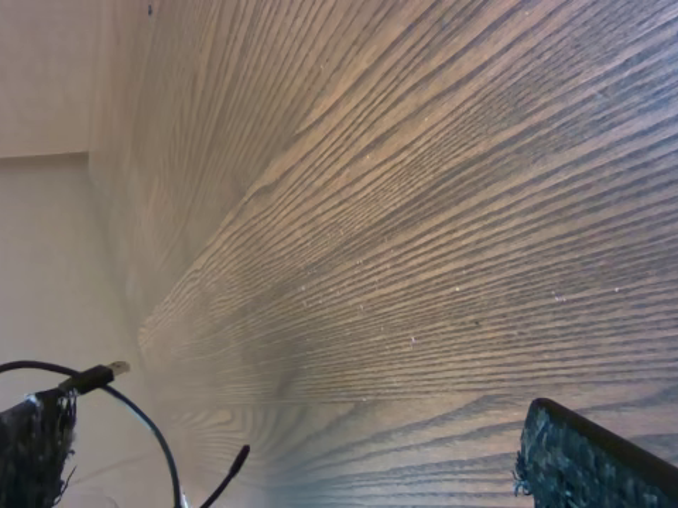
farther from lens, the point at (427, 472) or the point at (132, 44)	point at (132, 44)
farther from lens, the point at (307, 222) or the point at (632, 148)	point at (307, 222)
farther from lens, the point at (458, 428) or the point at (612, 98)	point at (458, 428)
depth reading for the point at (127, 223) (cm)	72.0
